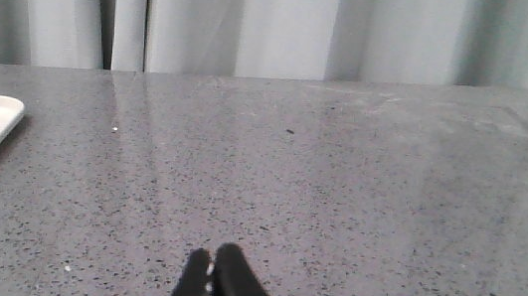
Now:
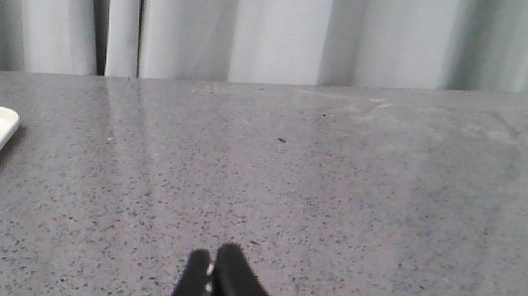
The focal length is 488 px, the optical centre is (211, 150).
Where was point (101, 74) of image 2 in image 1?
[108, 67]
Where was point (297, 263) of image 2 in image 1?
[308, 248]
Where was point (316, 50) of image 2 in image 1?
[324, 45]
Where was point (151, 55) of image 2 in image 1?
[158, 49]
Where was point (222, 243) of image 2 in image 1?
[231, 228]
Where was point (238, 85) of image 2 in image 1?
[245, 80]
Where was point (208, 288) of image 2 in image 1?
on the gripper
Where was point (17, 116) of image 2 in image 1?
[22, 105]
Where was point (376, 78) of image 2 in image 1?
[384, 75]
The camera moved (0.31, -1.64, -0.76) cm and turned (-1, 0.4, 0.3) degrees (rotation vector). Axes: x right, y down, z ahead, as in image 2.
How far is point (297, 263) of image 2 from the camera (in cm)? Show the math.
Match in image 1: (308, 248)
Lens distortion: small
Corrected for the turn = (308, 248) rotated by (1, -0.4, -0.3) degrees = (305, 239)
Disparity in y = 239 - 263 = -24 px
Pixels from centre = 239 - 150 = 89 px
Depth = (focal length · move down - pixels from centre · move ahead) / disparity = (488 · (-1.64) - 89 · (-0.76)) / (-24) = (-800.32 - (-67.64)) / (-24) = -732.68 / (-24) = 30.5 cm
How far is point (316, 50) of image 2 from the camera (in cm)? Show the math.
Match in image 1: (324, 45)
Lens distortion: small
Corrected for the turn = (324, 45) rotated by (1, -0.4, -0.3) degrees = (320, 36)
Disparity in y = 36 - 50 = -14 px
Pixels from centre = 36 - 150 = -114 px
Depth = (focal length · move down - pixels from centre · move ahead) / disparity = (488 · (-1.64) - (-114) · (-0.76)) / (-14) = (-800.32 - 86.64) / (-14) = -886.96 / (-14) = 63.4 cm
